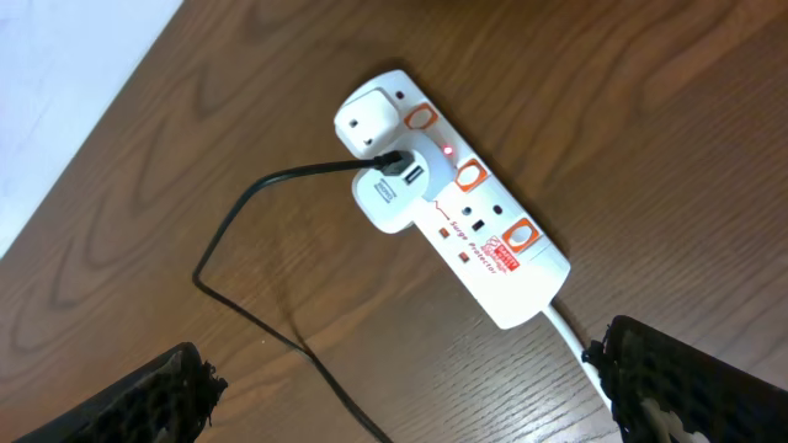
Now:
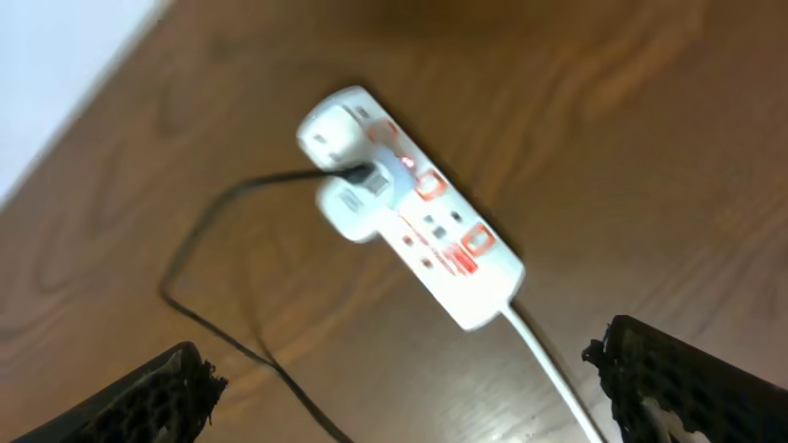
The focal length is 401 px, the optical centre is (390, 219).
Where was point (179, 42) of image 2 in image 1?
[215, 22]
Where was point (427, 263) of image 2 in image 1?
[464, 258]
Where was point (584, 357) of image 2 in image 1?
hidden
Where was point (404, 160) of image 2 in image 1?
[443, 148]
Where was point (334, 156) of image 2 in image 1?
[369, 143]
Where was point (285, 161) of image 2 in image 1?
[321, 147]
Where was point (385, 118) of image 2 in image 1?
[424, 102]
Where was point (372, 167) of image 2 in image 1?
[408, 156]
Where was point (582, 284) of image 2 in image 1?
[635, 287]
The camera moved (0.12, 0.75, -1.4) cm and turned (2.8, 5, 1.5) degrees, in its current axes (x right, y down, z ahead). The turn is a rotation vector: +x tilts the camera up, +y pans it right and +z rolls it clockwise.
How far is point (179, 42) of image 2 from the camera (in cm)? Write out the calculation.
Same point in image 1: (215, 22)
Lens distortion: small
Corrected for the turn = (215, 22) rotated by (-2.8, -5, -1.5) degrees = (171, 43)
Parallax in x = 171 − 179 = -8 px, too small to triangulate
Estimated depth ≈ 38.0 cm
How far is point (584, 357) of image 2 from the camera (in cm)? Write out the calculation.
Same point in image 1: hidden, so can't triangulate
Estimated depth ≈ 29.2 cm
